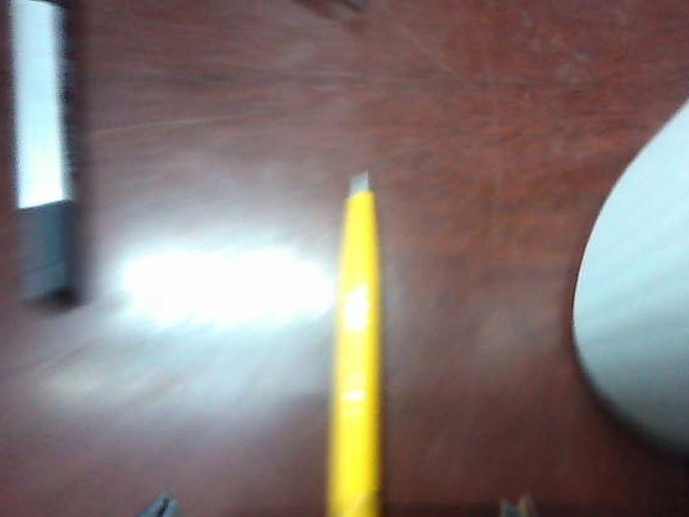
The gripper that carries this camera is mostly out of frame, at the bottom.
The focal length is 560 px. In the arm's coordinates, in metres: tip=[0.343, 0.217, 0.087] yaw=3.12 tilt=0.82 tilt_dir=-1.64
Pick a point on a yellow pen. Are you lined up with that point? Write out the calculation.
Yellow pen: pixel (354, 385)
Where the gripper would land if it went straight down: (341, 499)
Gap right in the picture: about 0.001 m
Gap up in the picture: about 0.025 m
Picture right, in the arm's axes = (cos(yaw), sin(yaw)) = (cos(3.12), sin(3.12)) = (-1.000, 0.022)
Picture up, in the arm's axes = (-sin(yaw), cos(yaw)) = (-0.022, -1.000)
Move = gap right * picture right + gap up * picture up = 0.001 * (-1.000, 0.022) + 0.025 * (-0.022, -1.000) = (-0.002, -0.025) m
New position = tip + move = (0.343, 0.217) + (-0.002, -0.025) = (0.341, 0.192) m
Distance to move = sqrt((-0.002)^2 + (-0.025)^2) = 0.025 m
Lined up (within 0.02 m)? 0.025 >= 0.02, so no
